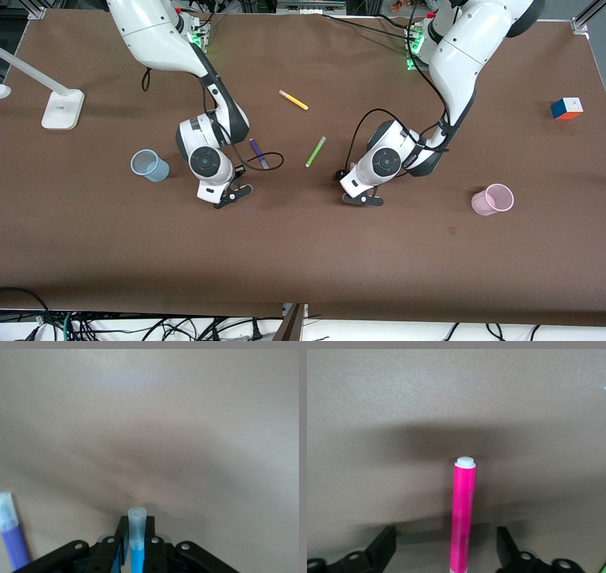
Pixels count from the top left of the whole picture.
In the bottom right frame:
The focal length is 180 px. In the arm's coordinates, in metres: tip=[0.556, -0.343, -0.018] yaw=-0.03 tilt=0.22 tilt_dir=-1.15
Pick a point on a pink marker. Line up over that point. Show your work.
Pink marker: at (463, 516)
Where the gripper would land: (446, 531)
Gap right in the image ≈ 0.012 m
Gap up in the image ≈ 0.031 m
Image right, in the arm's axes = (cos(yaw), sin(yaw)) = (cos(-0.03), sin(-0.03)) = (1.000, -0.030)
Image up, in the arm's axes = (-sin(yaw), cos(yaw)) = (0.030, 1.000)
Move = gap right × image right + gap up × image up = 0.012 × (1.000, -0.030) + 0.031 × (0.030, 1.000) = (0.013, 0.031) m
New position = tip + move = (0.556, -0.343) + (0.013, 0.031) = (0.569, -0.312) m
Length of the move = √(0.013² + 0.031²) = 0.034 m
Lined up before moving (within 0.02 m)? 0.034 ≥ 0.02, so no
